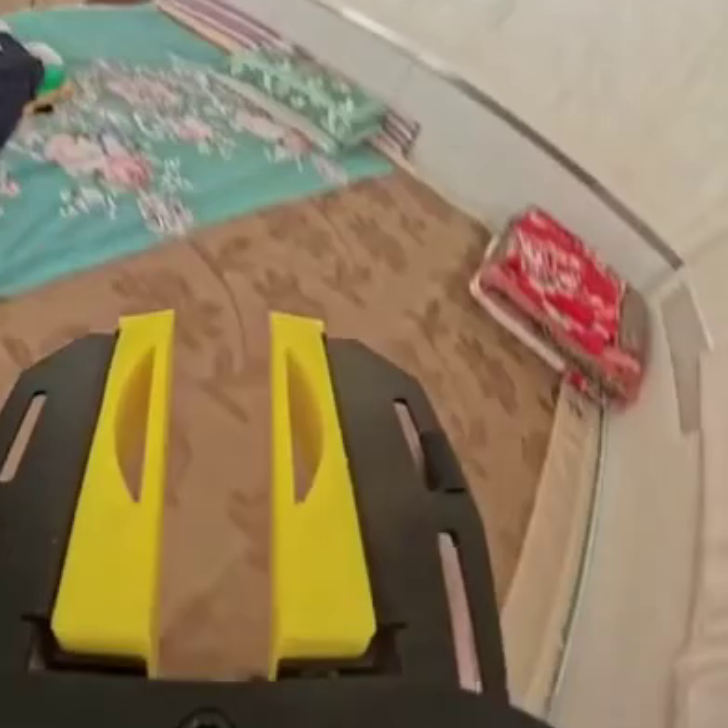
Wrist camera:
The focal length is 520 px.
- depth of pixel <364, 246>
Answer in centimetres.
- 138.1 centimetres
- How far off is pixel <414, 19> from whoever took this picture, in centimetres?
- 161.1 centimetres
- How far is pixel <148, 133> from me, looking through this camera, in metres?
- 1.188 metres
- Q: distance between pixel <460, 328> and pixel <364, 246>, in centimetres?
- 33.0 centimetres
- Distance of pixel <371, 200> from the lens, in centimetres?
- 156.4 centimetres
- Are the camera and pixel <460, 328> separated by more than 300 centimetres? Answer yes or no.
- no
